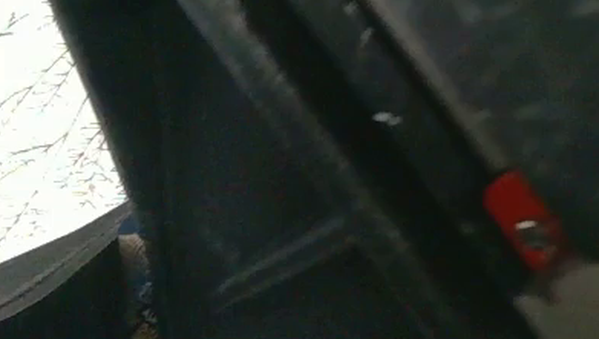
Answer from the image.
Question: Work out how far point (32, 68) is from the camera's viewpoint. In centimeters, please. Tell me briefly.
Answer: The estimated depth of point (32, 68) from the camera is 21.1 cm.

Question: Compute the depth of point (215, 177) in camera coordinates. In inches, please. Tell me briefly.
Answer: Relative to the camera, point (215, 177) sits at a depth of 3.1 in.

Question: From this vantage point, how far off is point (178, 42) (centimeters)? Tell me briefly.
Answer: From where the picture was taken, point (178, 42) is about 7.4 cm away.

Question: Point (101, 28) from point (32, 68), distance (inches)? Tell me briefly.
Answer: distance from point (101, 28) to point (32, 68) is roughly 5.9 in

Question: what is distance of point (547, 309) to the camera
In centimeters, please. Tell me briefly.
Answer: Measured from the camera, point (547, 309) is 4.4 cm away.

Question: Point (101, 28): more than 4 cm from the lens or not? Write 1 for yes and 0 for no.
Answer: 1

